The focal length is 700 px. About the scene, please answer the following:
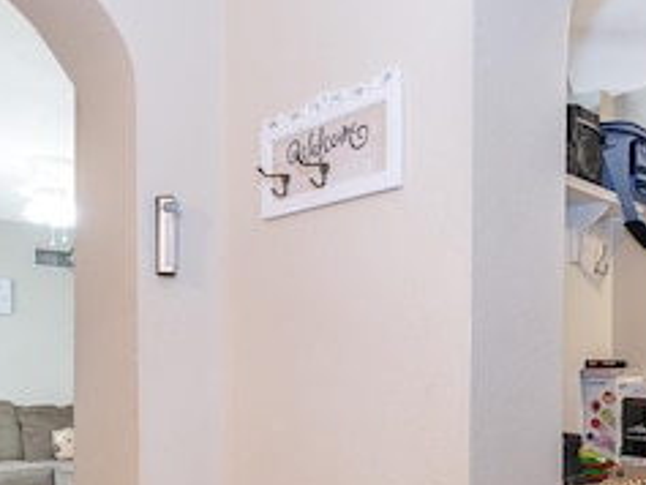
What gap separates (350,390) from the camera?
4.17 ft

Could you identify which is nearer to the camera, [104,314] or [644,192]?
[104,314]

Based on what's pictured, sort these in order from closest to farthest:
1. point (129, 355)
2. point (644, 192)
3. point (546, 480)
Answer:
point (546, 480) → point (129, 355) → point (644, 192)

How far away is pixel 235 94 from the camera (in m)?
1.64

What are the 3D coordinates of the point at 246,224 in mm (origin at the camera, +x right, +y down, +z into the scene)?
(-154, -25, 1560)

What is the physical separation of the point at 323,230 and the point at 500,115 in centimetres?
39

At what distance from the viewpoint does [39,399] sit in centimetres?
628

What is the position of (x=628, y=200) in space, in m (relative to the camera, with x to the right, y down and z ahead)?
(1.19, -0.15, 2.68)

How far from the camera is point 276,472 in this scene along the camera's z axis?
140 centimetres

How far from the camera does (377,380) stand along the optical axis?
1222 mm

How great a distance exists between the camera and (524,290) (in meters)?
1.19

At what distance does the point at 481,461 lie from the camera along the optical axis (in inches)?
42.0

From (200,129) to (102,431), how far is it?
0.70 metres

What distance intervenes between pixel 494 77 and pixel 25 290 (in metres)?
5.92

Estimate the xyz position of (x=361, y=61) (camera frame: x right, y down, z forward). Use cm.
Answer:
(8, -32, 136)

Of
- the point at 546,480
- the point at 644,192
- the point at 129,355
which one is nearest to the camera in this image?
the point at 546,480

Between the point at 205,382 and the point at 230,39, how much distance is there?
0.77 meters

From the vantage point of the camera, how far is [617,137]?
8.76 feet

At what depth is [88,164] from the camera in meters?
1.69

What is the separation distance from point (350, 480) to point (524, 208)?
58 centimetres

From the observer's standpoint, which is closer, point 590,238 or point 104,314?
point 104,314

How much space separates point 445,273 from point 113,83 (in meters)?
0.88
